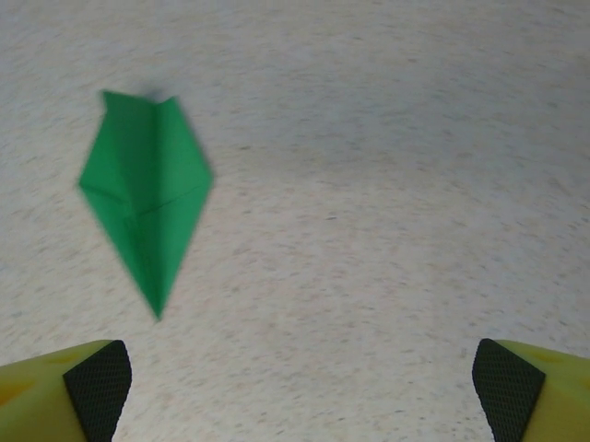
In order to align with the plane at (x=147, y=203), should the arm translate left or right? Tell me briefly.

Left, judging by the image.

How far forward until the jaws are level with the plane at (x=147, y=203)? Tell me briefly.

21.7 cm more.

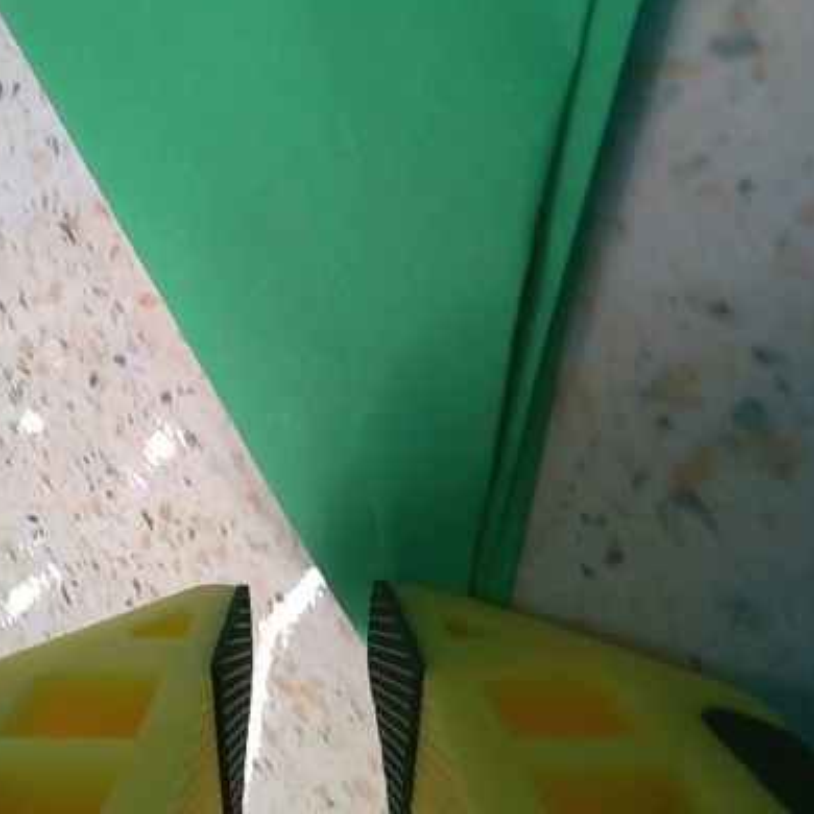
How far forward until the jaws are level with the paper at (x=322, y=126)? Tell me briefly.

1.2 cm more.

